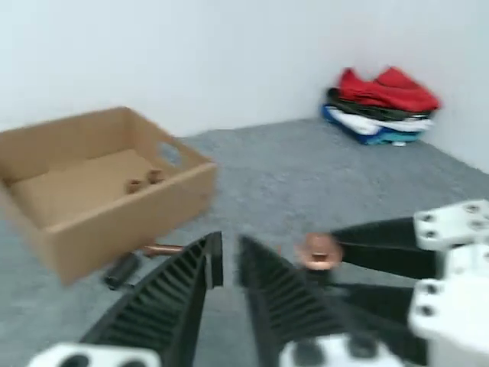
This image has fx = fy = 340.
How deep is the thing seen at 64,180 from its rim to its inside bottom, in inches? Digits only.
2.5
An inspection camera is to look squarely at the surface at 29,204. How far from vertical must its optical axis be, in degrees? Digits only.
0
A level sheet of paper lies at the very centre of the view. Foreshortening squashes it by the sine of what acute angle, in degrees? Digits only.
34
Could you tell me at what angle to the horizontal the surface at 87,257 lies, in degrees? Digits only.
90
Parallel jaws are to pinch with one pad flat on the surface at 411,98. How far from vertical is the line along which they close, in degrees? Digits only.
22
